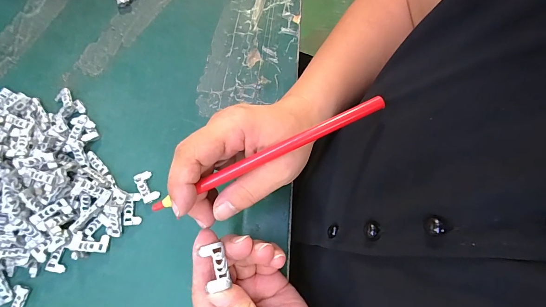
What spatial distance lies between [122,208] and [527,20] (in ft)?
1.05

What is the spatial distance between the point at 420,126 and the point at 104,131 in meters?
0.30

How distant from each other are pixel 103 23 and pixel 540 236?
1.371 feet

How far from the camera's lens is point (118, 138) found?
0.31 meters

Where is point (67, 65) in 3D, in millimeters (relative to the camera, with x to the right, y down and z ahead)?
(-229, -98, 327)

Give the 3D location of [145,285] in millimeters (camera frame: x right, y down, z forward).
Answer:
(-117, 121, 269)

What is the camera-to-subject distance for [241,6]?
0.34 meters

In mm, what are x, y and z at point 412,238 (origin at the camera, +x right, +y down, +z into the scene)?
(78, 48, 164)

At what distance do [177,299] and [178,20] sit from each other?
293 mm

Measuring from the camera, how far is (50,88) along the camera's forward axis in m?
0.32

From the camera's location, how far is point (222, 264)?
7.67 inches

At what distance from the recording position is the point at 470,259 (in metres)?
0.14

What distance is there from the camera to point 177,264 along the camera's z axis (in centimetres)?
27.1

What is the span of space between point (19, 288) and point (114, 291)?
3.47 inches

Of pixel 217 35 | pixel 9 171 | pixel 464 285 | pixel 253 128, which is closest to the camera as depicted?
pixel 464 285

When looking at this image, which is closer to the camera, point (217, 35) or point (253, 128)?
point (253, 128)

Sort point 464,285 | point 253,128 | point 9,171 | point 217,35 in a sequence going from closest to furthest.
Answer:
1. point 464,285
2. point 253,128
3. point 9,171
4. point 217,35

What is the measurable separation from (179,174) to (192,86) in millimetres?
167

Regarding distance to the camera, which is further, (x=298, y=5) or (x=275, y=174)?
(x=298, y=5)

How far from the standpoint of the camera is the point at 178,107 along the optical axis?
310mm

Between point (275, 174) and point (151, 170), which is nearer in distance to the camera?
point (275, 174)

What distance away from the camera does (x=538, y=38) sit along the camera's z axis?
0.451ft

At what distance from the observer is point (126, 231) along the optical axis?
28.1 cm
